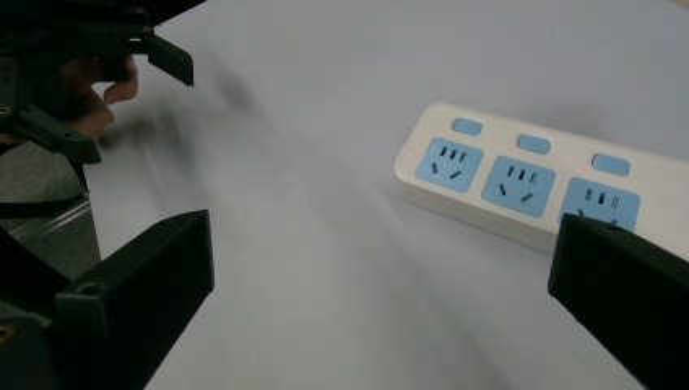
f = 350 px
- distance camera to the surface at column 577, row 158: 0.207 m
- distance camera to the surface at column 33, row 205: 1.212 m
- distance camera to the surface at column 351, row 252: 0.240 m
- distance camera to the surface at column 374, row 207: 0.253 m
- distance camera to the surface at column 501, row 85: 0.283 m
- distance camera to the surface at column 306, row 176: 0.280 m
